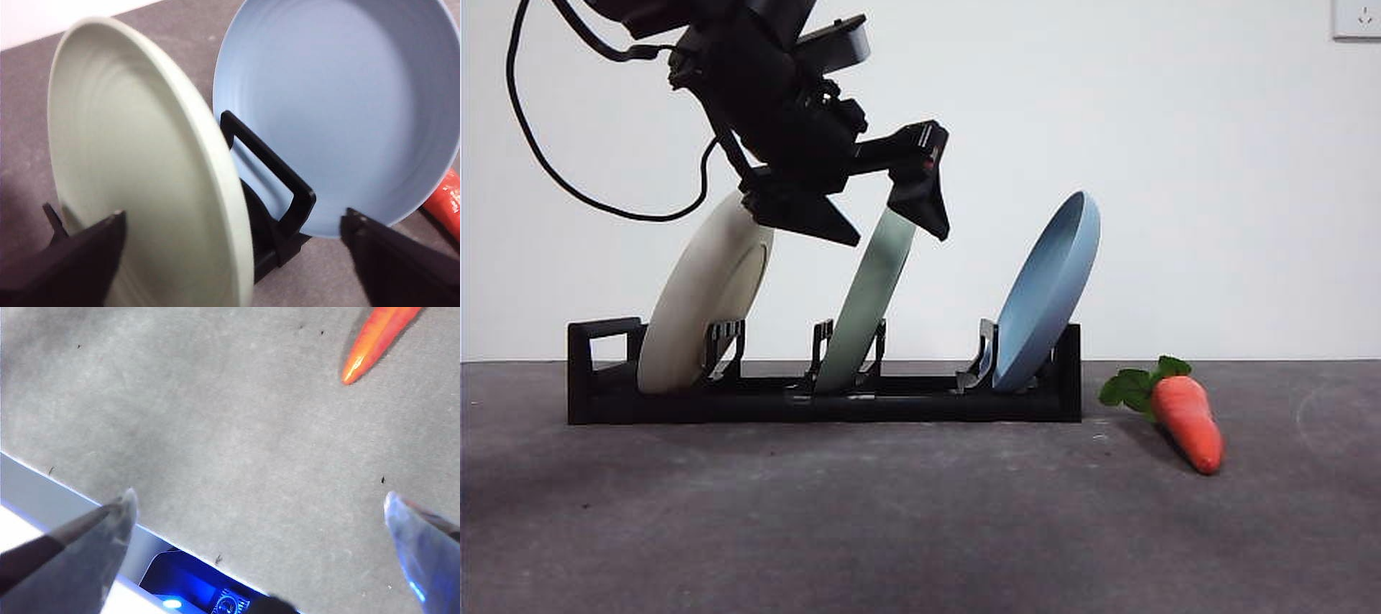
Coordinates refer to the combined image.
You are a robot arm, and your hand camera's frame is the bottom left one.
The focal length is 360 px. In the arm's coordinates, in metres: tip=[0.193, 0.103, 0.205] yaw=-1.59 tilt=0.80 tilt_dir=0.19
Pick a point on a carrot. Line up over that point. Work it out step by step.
Carrot: pixel (394, 308)
Going straight down, the gripper lands at: (307, 553)
Gap right in the image ≈ 0.091 m
Gap up in the image ≈ 0.214 m
Image right, in the arm's axes = (cos(yaw), sin(yaw)) = (cos(-1.59), sin(-1.59)) = (-0.019, -1.000)
Image up, in the arm's axes = (-sin(yaw), cos(yaw)) = (1.000, -0.019)
Move = gap right × image right + gap up × image up = 0.091 × (-0.019, -1.000) + 0.214 × (1.000, -0.019) = (0.212, -0.095) m
Goal = tip + move = (0.193, 0.103) + (0.212, -0.095) = (0.405, 0.008) m
Distance to move = √(0.212² + (-0.095)²) = 0.232 m
Lined up to begin with (within 0.02 m)? 0.232 ≥ 0.02, so no
